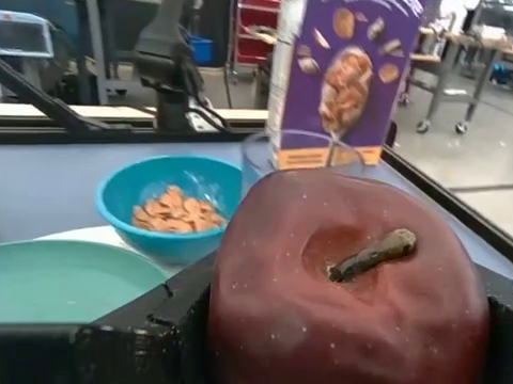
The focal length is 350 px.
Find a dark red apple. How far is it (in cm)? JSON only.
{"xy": [388, 326], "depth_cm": 5.9}
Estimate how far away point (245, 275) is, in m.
0.068
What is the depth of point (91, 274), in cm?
27.1
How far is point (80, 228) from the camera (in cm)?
34.5
